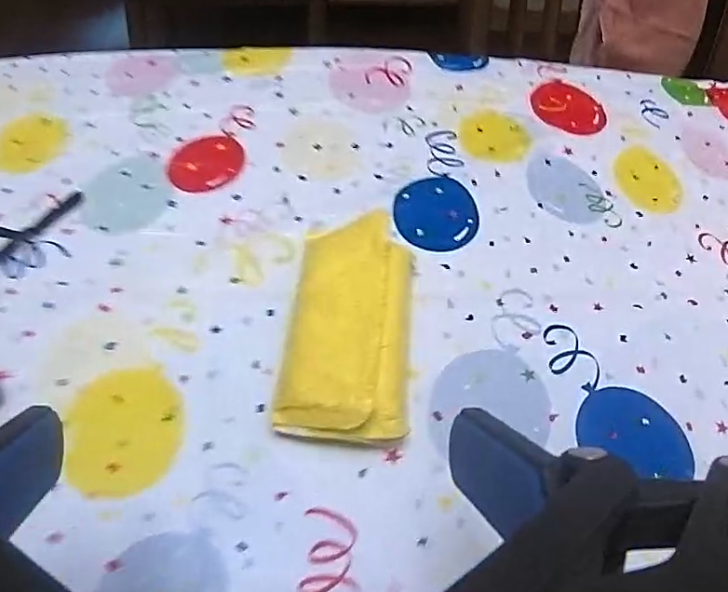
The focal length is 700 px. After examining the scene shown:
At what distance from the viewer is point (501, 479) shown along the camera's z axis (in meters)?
0.126

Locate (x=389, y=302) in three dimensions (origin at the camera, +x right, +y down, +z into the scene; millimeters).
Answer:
(9, 2, 235)

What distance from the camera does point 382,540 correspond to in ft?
0.656

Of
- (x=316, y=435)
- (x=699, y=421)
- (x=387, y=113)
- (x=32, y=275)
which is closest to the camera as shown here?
(x=316, y=435)

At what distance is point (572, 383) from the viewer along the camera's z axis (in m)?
0.242

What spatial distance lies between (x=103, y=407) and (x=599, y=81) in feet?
1.040

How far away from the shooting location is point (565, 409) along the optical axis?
0.235 m

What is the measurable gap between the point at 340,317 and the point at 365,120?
0.456 feet

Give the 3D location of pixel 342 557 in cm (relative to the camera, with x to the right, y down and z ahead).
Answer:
(-0.5, 7.7, 19.6)

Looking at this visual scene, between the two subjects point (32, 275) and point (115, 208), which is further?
point (115, 208)

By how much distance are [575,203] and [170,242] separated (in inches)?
7.03

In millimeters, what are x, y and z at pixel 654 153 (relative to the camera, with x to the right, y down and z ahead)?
(153, -71, 335)

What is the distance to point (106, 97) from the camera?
336 millimetres

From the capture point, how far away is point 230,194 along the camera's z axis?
0.294m

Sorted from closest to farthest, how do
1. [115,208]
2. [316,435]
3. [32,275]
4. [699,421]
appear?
[316,435] < [699,421] < [32,275] < [115,208]

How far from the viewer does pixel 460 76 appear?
0.364 metres

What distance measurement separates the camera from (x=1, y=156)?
11.85 inches

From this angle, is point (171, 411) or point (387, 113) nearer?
point (171, 411)

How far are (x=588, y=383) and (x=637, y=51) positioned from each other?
680 millimetres

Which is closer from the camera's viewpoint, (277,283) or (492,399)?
(492,399)

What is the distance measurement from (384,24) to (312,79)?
4.821 ft

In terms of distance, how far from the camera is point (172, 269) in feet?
0.859

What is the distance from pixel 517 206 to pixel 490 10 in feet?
1.791
